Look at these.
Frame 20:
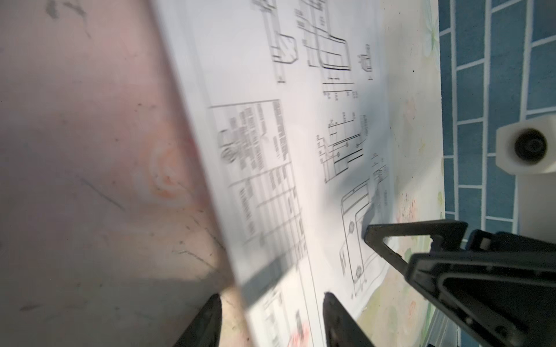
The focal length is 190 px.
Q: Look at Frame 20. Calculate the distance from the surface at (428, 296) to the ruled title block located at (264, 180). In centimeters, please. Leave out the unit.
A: 12.6
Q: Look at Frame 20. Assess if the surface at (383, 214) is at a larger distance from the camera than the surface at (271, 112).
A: Yes.
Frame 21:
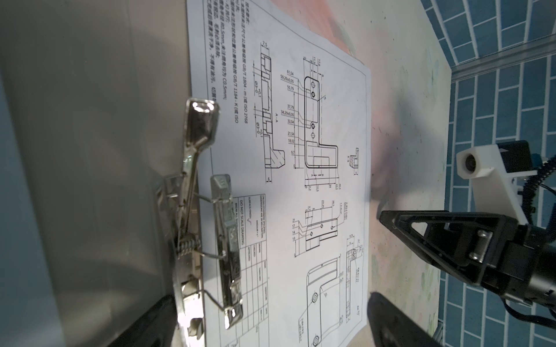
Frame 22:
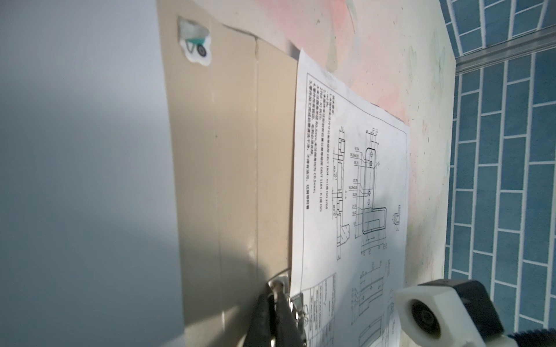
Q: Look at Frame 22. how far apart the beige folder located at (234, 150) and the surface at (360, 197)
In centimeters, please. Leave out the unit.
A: 12.3
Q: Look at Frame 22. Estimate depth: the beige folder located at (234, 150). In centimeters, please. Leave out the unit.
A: 8.1
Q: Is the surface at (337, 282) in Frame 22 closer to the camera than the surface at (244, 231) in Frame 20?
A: No.
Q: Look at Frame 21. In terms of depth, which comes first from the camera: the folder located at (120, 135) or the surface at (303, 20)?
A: folder located at (120, 135)
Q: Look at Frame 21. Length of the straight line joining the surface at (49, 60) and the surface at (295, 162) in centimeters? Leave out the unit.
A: 13.5
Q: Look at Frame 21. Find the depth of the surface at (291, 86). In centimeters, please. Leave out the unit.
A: 15.3
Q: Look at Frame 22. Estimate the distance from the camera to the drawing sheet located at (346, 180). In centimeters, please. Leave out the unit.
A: 14.5
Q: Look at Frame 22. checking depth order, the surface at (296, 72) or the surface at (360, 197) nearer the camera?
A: surface at (296, 72)
